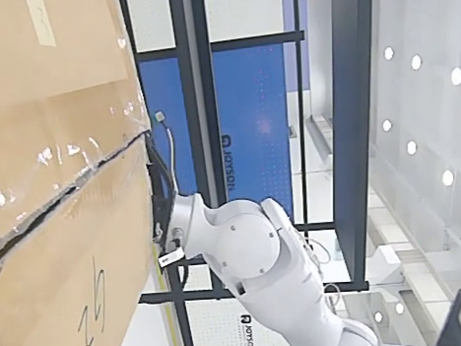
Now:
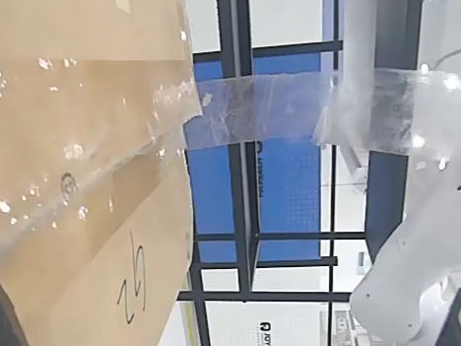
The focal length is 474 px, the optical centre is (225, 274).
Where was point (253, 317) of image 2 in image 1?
[233, 311]
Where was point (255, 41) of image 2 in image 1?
[213, 36]
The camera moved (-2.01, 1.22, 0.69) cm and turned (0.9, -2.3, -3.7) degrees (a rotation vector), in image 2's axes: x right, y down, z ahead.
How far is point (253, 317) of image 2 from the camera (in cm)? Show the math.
In image 1: (233, 311)
Lens distortion: small
Corrected for the turn = (233, 311) rotated by (-0.9, 2.3, 3.7) degrees = (249, 320)
Shift in x = 249 - 253 = -4 px, too small to triangulate
Depth by eye ~ 346.7 cm
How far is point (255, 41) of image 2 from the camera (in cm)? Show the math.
In image 1: (213, 36)
Lens distortion: small
Corrected for the turn = (213, 36) rotated by (-0.9, 2.3, 3.7) degrees = (247, 45)
Shift in x = 247 - 255 = -8 px, too small to triangulate
Depth by eye ~ 278.4 cm
